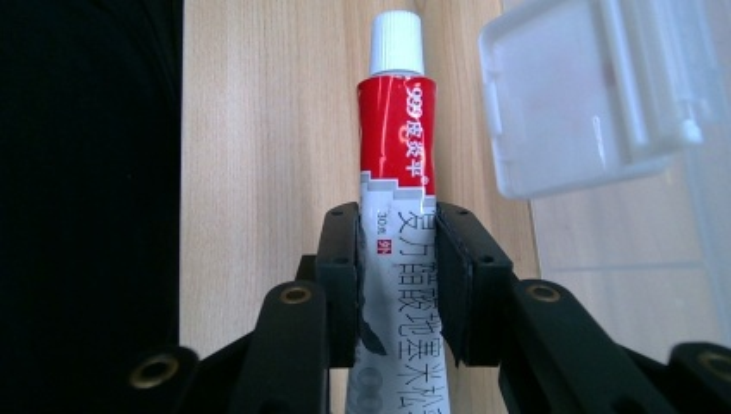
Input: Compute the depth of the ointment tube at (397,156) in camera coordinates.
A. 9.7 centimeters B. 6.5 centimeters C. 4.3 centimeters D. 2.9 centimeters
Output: A
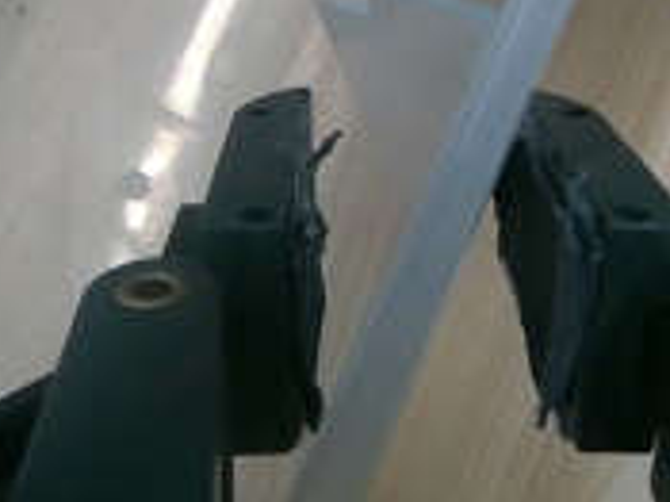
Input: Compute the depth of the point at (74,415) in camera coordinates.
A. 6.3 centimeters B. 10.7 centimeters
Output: A
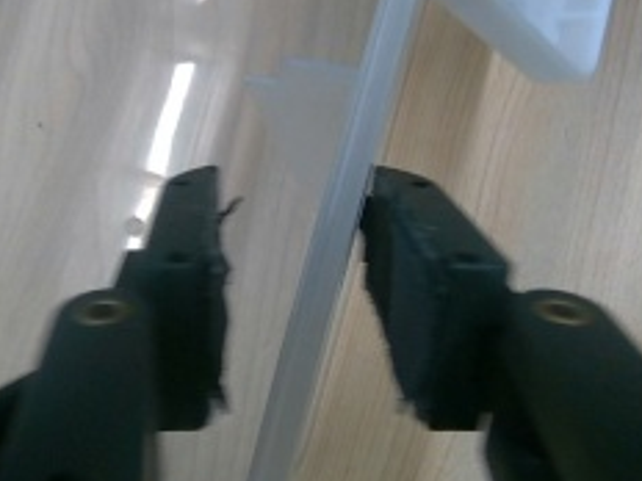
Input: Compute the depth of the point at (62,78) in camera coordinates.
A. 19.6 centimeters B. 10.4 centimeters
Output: A
